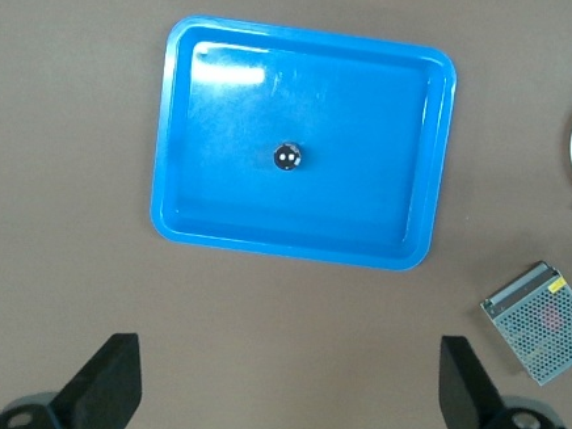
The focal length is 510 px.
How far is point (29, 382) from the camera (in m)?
0.647
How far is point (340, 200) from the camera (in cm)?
63.0
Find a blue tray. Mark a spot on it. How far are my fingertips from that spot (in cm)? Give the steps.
Where the fingertips would meet: pixel (289, 363), depth ≈ 16.4 cm
Blue tray: pixel (301, 138), depth ≈ 61.9 cm
Ahead = object depth − fingertip depth = 61.9 − 16.4 = 45.5 cm
Right of the fingertips ≈ -1.5 cm
Down from the fingertips ≈ -10.2 cm
Distance = √(ahead² + right² + down²) = √(45.5² + (-1.5)² + (-10.2)²) = 46.7 cm
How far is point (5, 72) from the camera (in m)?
0.601
